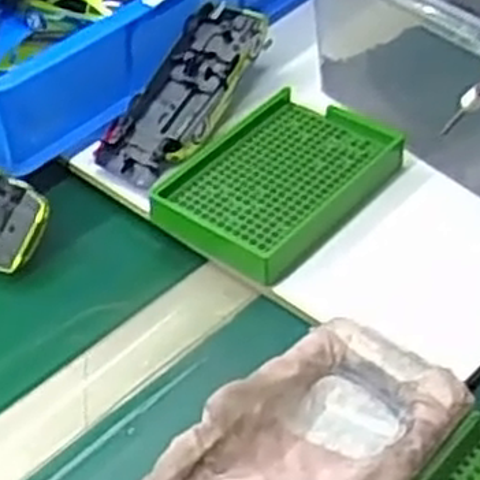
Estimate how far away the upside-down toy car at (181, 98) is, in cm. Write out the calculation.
Edges: (251, 10), (124, 183)
Actual span: about 14.0 cm
Apparent span = sqrt((251 - 124)^2 + (183 - 10)^2) = 215 px
Focal length: about 990 px
Distance = focal length * actual span / apparent span = 990 * 14.0 / 215 = 64.5 cm
